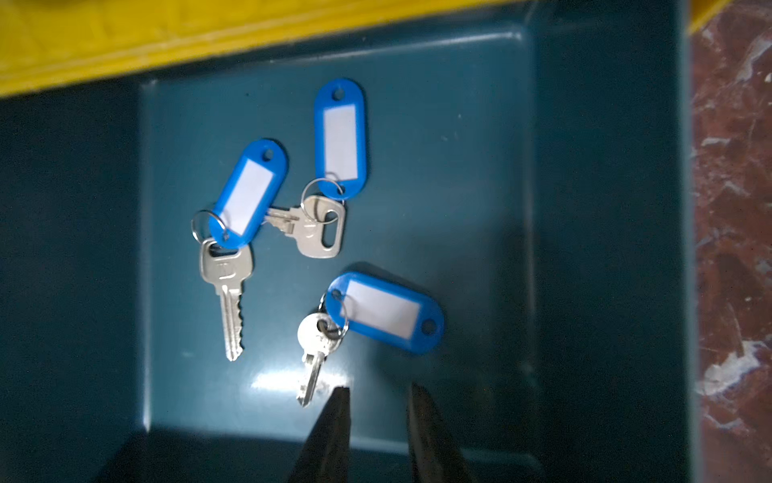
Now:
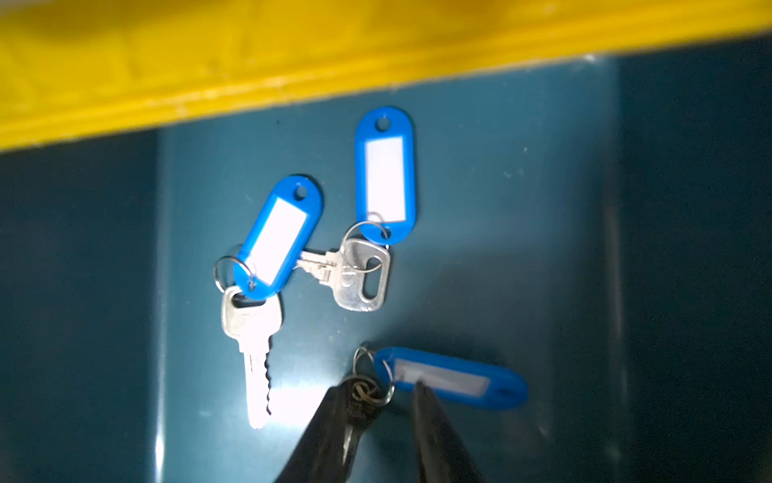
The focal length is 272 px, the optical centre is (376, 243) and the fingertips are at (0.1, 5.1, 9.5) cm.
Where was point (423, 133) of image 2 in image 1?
[373, 102]
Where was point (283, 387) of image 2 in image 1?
[255, 327]
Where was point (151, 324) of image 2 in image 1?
[137, 274]
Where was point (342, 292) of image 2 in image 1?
[304, 242]
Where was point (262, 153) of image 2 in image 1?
[234, 120]
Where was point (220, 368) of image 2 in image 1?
[200, 315]
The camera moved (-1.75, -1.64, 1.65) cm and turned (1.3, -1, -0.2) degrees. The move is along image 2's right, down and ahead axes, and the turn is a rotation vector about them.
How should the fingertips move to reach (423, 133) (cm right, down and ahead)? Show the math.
In image 1: (373, 102)
Lens distortion: small
With the camera's turn undone = (373, 102) rotated by (-1.3, 1, 0.2) degrees = (378, 110)
Shift in x = 378 - 423 = -45 px
Pixels from centre = 378 - 376 = 2 px
Depth = (focal length * move right - pixels from centre * move ahead) / shift = (272 * (-1.75) - 2 * 1.65) / (-45) = (-476 - 3.3) / (-45) = -479.3 / (-45) = 10.7 cm
Right of the camera: about 1.8 cm
Down from the camera: about -4.0 cm
From the fingertips = (right, down, depth) - fingertips = (1.8, -4.0, 10.7) - (0.1, 5.1, 9.5) = (1.7, -9.1, 1.2) cm
If I closed now, would that point be between the fingertips? no
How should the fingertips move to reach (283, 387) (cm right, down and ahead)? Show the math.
In image 1: (255, 327)
Lens distortion: small
With the camera's turn undone = (255, 327) rotated by (-1.3, 1, 0.2) degrees = (259, 333)
Shift in y = 333 - 387 = -54 px
Pixels from centre = 333 - 243 = 90 px
Depth = (focal length * move down - pixels from centre * move ahead) / shift = (272 * (-1.64) - 90 * 1.65) / (-54) = (-446.08 - 148.5) / (-54) = -594.58 / (-54) = 11.0 cm
Right of the camera: about -3.8 cm
Down from the camera: about 5.5 cm
From the fingertips = (right, down, depth) - fingertips = (-3.8, 5.5, 11.0) - (0.1, 5.1, 9.5) = (-3.9, 0.4, 1.5) cm
If I closed now, would that point be between the fingertips? maybe
